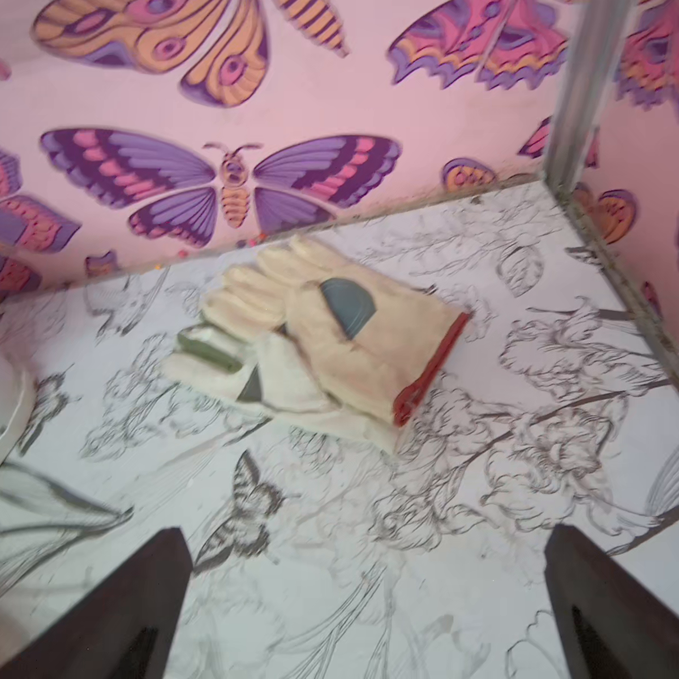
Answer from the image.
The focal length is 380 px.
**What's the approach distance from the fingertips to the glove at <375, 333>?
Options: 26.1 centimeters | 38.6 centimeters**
26.1 centimeters

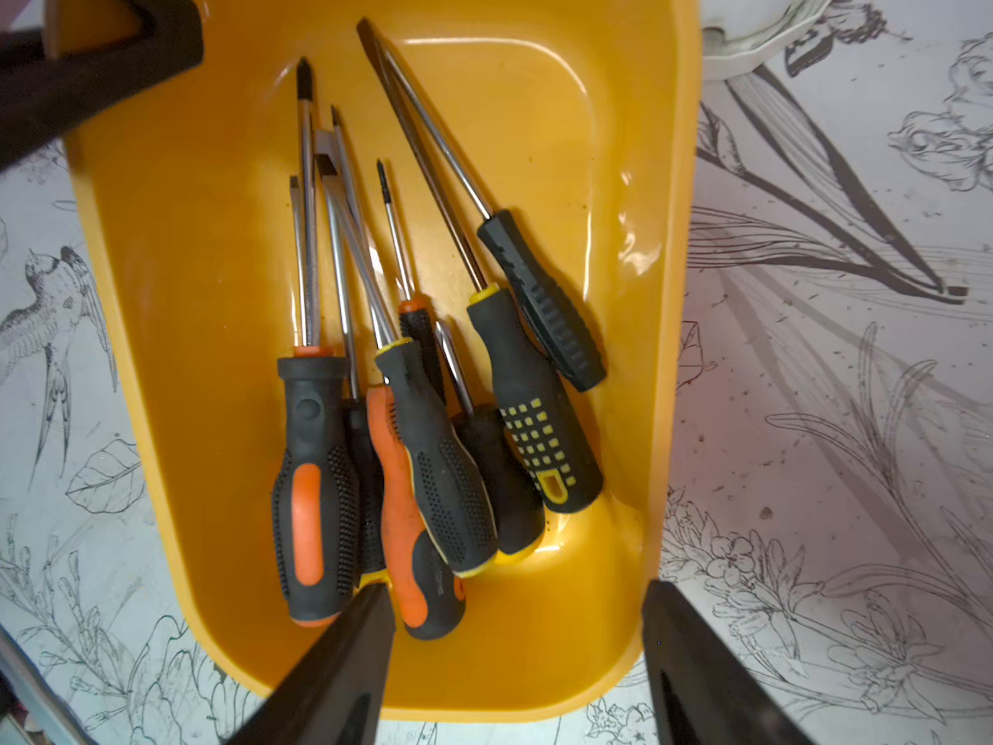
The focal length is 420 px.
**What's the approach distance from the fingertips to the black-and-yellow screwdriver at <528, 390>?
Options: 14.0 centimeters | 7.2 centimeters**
7.2 centimeters

